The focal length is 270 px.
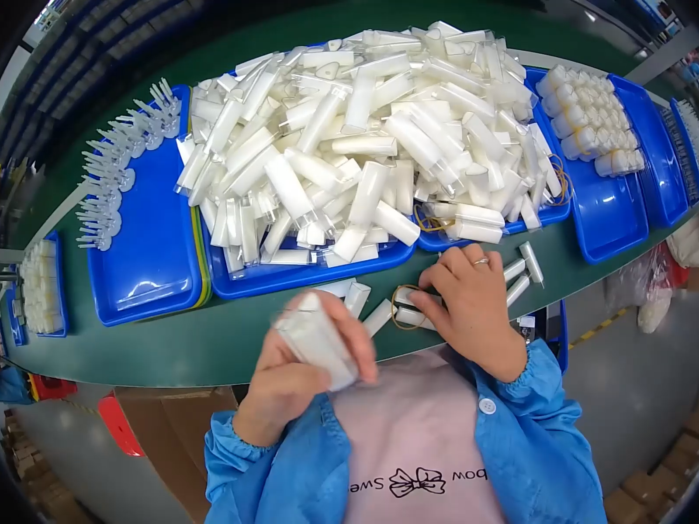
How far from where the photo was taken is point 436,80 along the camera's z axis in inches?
7.94

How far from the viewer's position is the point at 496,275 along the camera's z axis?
25.1 centimetres

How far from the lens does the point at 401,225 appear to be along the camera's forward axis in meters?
0.25

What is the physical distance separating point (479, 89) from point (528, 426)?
0.38 metres

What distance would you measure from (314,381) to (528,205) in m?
0.30

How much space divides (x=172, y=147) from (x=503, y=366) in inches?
19.67

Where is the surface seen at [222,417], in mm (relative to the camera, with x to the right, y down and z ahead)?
(-159, 192, 263)

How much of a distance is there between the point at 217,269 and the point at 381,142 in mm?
236

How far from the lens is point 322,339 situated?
175 millimetres

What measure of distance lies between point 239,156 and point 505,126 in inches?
11.09

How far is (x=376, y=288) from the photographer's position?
1.024 feet

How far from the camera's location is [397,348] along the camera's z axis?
311mm

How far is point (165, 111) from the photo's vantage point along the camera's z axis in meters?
0.28

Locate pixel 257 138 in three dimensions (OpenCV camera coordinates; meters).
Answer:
(-0.089, -0.117, 0.226)

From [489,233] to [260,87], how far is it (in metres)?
0.29

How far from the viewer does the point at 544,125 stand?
0.28 m

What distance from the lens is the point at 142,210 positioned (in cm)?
29.6

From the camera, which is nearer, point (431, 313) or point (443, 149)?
point (443, 149)

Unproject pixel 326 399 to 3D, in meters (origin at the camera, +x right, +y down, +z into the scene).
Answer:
(-0.026, 0.151, 0.267)
